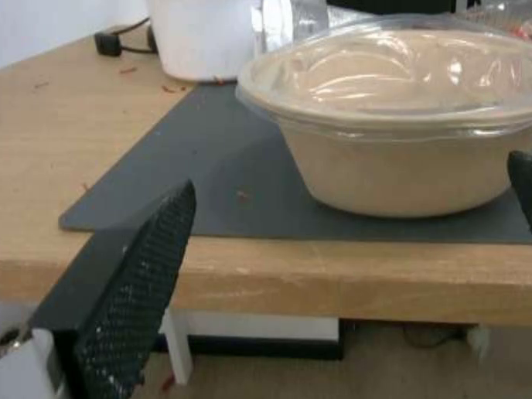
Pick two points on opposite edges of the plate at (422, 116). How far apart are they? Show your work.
True span: about 13.1 cm
Endpoints: (417, 17), (428, 215)
Apparent span = sqrt((428 - 417)^2 + (215 - 17)^2) = 198 px
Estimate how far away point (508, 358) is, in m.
1.088
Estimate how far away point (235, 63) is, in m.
0.446
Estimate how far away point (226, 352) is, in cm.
113.6
